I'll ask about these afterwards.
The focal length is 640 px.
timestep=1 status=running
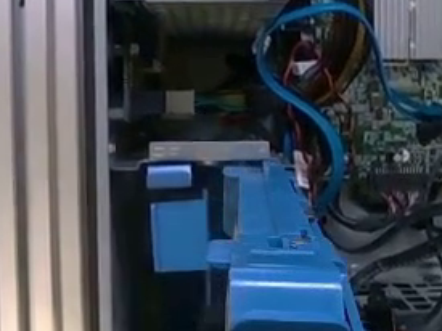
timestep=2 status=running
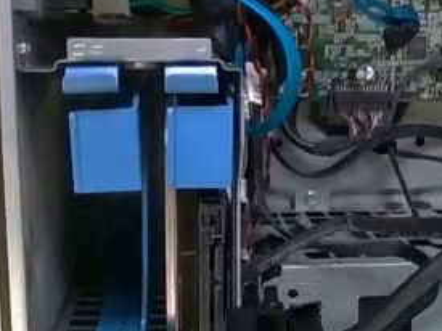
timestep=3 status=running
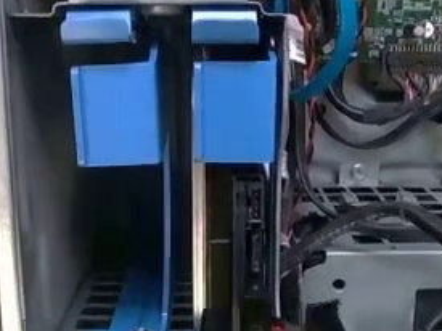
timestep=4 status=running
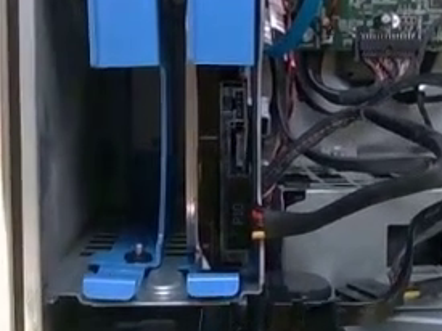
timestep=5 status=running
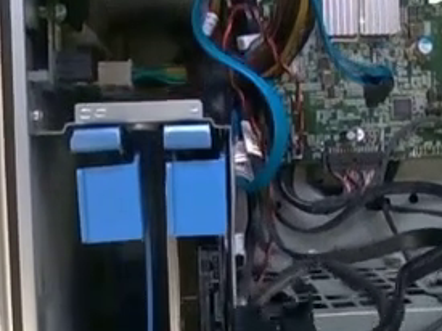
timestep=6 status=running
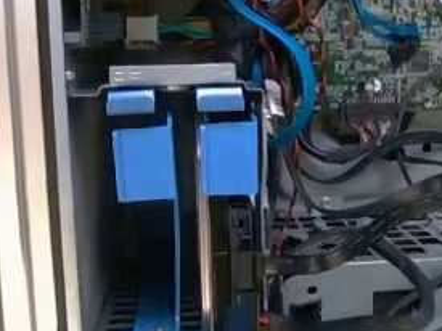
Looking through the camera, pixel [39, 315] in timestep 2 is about 22.5cm away.
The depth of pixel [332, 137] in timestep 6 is 37.3cm.
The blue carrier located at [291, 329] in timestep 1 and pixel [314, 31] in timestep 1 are 25.5cm apart.
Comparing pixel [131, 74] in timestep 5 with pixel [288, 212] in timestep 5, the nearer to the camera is pixel [131, 74] in timestep 5.
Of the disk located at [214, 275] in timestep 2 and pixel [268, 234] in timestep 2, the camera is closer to the disk located at [214, 275] in timestep 2.
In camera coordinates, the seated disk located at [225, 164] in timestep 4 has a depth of 20.4cm.
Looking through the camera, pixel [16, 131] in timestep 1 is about 38.5cm away.
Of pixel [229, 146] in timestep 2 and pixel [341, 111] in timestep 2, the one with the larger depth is pixel [341, 111] in timestep 2.
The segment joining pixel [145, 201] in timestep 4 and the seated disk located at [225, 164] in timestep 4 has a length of 14.5cm.
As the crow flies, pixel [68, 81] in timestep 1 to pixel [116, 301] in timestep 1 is 18.0cm.
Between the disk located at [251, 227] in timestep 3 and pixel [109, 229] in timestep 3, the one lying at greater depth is pixel [109, 229] in timestep 3.
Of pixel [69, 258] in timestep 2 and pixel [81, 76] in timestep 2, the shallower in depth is pixel [81, 76] in timestep 2.
